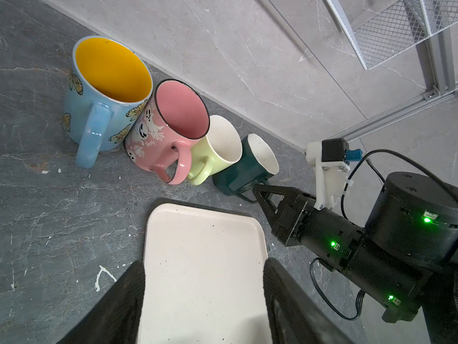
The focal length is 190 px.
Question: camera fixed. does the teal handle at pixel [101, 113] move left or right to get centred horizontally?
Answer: Right

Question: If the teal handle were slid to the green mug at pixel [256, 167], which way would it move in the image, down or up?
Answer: Down

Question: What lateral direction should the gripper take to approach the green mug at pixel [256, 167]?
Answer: Right

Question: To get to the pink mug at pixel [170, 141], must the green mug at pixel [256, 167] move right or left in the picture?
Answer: Left

